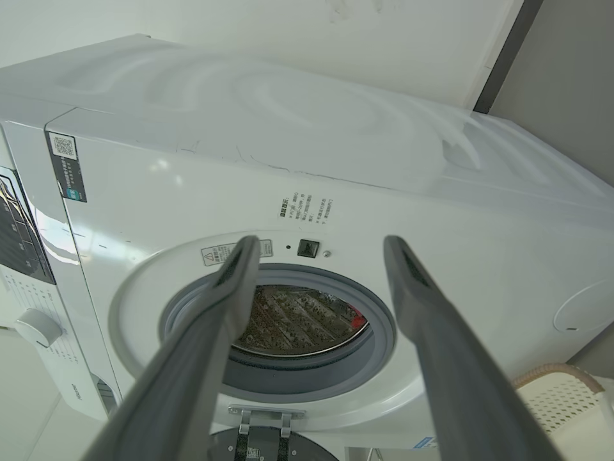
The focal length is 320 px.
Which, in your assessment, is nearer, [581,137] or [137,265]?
[137,265]

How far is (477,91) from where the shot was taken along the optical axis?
2.690ft

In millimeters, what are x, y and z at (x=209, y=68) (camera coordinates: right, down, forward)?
(-161, -267, 516)

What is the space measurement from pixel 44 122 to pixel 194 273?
0.677 ft

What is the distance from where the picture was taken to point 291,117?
1.329 ft

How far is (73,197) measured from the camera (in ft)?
0.986

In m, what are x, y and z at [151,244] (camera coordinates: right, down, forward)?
(-0.163, 0.015, 0.332)

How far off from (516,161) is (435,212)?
0.272 meters

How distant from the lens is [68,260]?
352 mm

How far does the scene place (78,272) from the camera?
36.2 cm

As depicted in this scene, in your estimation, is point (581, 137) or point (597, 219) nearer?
point (597, 219)

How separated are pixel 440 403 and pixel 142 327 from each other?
471mm

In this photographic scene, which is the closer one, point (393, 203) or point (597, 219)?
point (393, 203)

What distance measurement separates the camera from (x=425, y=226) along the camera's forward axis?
318mm

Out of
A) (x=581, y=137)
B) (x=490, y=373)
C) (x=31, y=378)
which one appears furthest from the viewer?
(x=31, y=378)

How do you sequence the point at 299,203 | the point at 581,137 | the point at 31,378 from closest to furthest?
1. the point at 299,203
2. the point at 581,137
3. the point at 31,378

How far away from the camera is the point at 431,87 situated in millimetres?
813

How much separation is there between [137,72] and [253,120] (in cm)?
19.5

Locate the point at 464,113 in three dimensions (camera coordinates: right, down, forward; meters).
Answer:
(0.374, -0.281, 0.726)

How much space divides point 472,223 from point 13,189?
1.498 ft

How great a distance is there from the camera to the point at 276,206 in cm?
30.2

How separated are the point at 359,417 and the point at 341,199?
0.493 meters

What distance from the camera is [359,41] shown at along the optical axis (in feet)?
2.447
